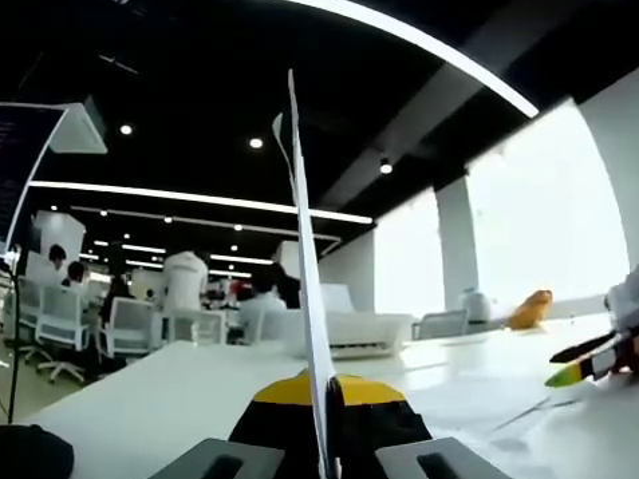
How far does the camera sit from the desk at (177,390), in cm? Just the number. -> 34.1
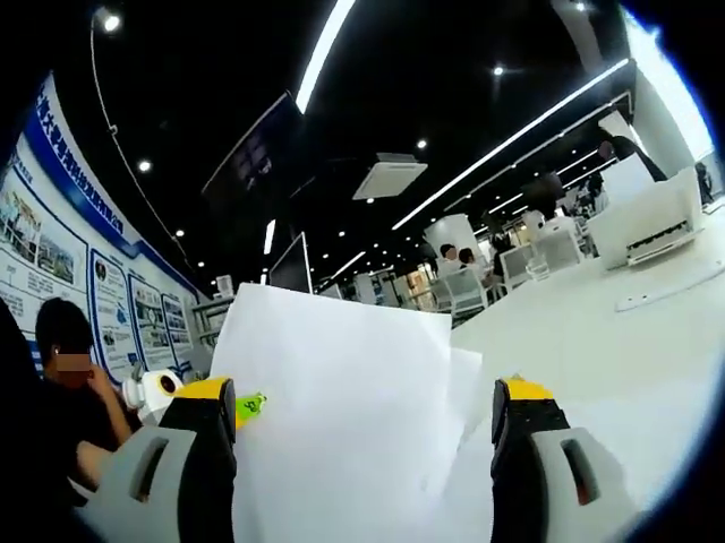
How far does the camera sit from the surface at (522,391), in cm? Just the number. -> 7.8
